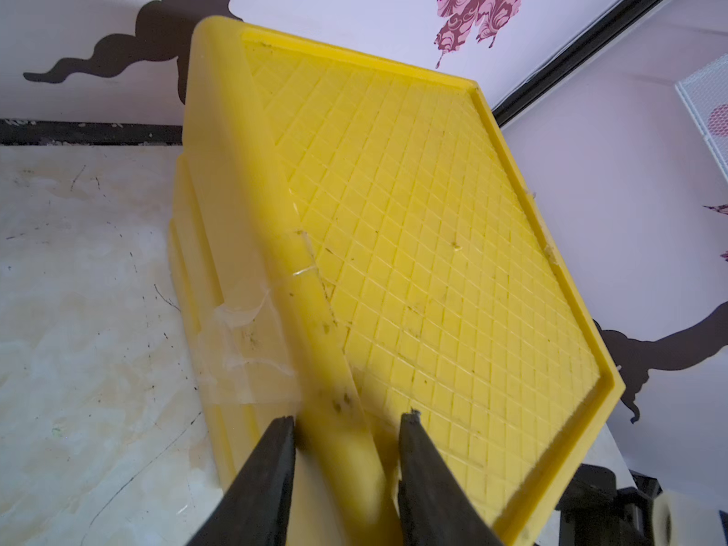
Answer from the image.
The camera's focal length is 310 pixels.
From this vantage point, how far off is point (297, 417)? 8.4 cm.
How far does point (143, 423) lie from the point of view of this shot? 22.4 cm.
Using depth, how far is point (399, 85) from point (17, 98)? 32.3 cm.
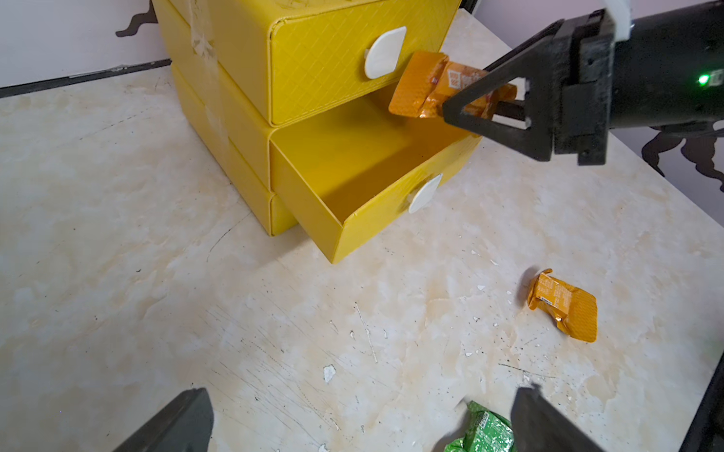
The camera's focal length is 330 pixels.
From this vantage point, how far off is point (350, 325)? 33.0 cm.
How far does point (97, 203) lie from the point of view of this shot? 32.9 cm.
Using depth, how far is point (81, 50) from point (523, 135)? 53.3 cm.
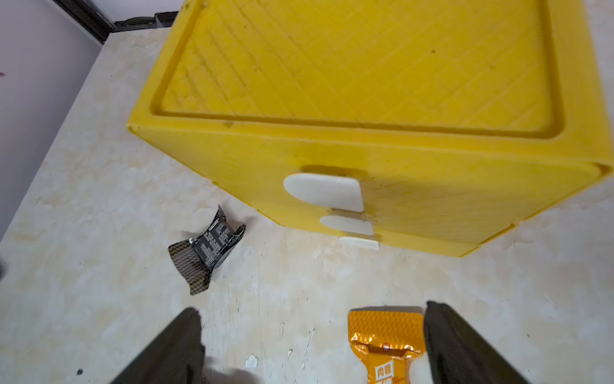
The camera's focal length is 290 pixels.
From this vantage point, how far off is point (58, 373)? 36.5 cm.
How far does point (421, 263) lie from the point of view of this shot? 29.1 cm.
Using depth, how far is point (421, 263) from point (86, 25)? 72.8 cm.
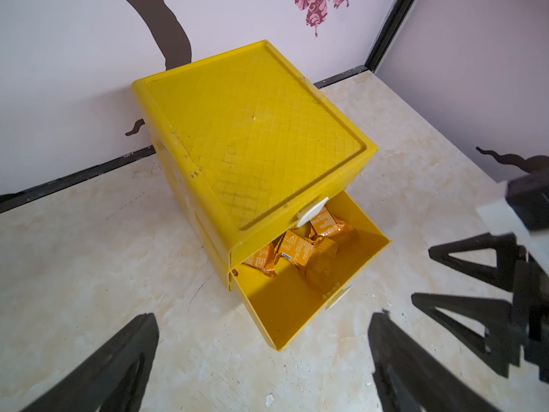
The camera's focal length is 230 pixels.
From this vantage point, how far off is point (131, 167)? 42.4 cm.
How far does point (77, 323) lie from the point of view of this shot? 31.1 cm.
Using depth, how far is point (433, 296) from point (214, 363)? 28.3 cm.
